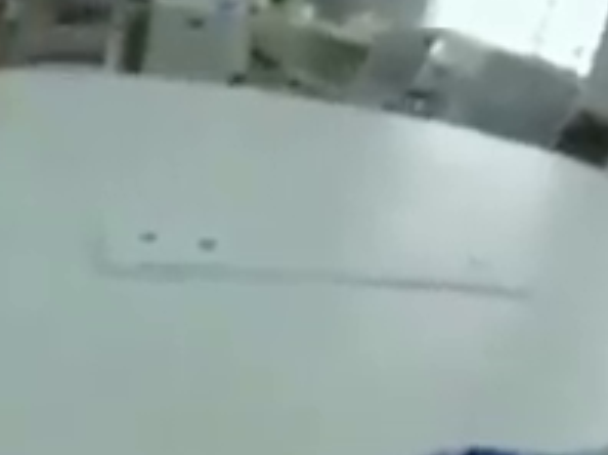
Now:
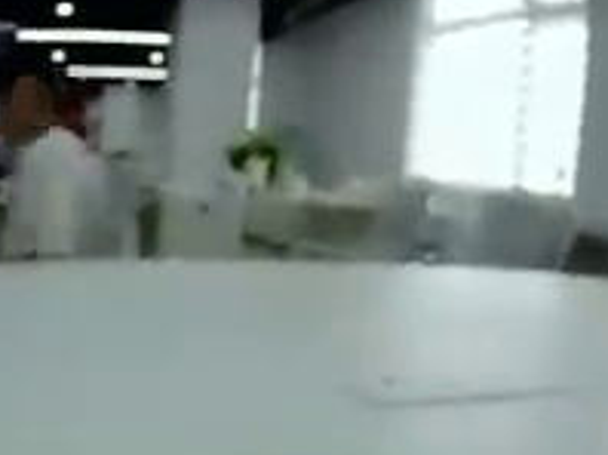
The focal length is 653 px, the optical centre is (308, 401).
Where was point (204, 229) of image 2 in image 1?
[192, 46]
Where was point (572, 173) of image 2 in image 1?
[591, 53]
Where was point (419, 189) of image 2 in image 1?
[427, 35]
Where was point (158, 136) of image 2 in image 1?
out of view
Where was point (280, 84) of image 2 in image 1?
out of view
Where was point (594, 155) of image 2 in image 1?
out of view
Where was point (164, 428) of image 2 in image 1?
out of view
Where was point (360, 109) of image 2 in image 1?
out of view
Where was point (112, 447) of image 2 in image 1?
out of view
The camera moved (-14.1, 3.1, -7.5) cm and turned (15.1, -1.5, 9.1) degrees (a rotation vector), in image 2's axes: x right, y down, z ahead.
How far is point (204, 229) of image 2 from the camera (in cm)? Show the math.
In image 1: (192, 46)
Lens distortion: too large to triangulate
Estimated depth ≈ 302.4 cm
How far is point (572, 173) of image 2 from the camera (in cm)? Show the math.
In image 1: (591, 53)
Lens distortion: too large to triangulate
Estimated depth ≈ 308.3 cm
